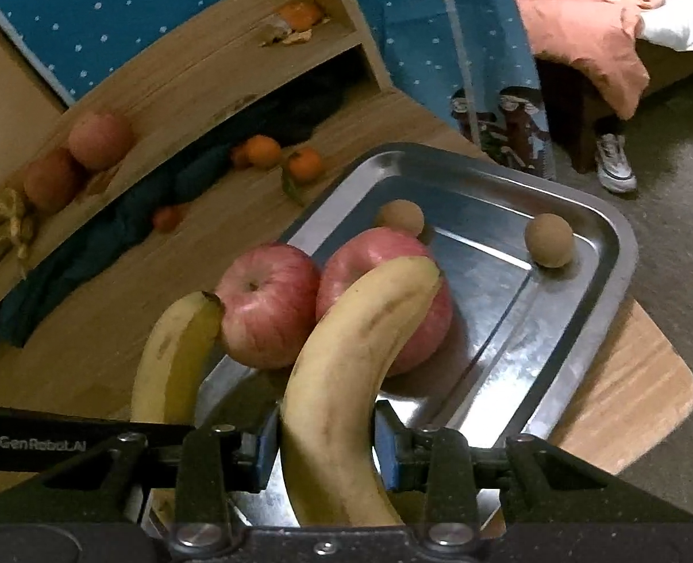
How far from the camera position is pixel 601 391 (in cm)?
16.7

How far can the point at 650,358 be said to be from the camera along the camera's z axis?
165mm

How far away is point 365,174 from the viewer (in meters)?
0.30

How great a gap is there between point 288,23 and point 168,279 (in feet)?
0.90

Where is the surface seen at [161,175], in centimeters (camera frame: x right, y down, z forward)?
(-17.2, -10.2, 37.0)

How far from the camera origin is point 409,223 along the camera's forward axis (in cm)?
24.6

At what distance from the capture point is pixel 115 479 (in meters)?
0.07

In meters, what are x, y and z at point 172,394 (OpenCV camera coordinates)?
(-0.084, 0.054, 0.190)

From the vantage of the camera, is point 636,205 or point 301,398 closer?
point 301,398

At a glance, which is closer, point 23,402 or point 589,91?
point 23,402

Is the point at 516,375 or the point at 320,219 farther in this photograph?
the point at 320,219

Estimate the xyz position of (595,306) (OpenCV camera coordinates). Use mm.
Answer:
(117, 10, 178)

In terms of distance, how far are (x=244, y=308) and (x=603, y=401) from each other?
178 mm

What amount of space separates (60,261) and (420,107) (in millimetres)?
381

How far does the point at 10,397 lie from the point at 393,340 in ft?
1.46

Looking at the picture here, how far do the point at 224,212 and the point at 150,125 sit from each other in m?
0.14

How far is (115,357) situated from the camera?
31.4 cm

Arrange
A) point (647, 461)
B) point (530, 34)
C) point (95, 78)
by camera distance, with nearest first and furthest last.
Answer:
point (95, 78) → point (647, 461) → point (530, 34)

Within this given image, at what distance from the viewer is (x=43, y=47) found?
316mm

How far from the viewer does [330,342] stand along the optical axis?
13.7 cm

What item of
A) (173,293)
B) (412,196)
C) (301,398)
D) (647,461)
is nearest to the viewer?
(301,398)

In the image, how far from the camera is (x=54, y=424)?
4.43 inches

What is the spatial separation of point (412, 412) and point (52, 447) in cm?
15.9
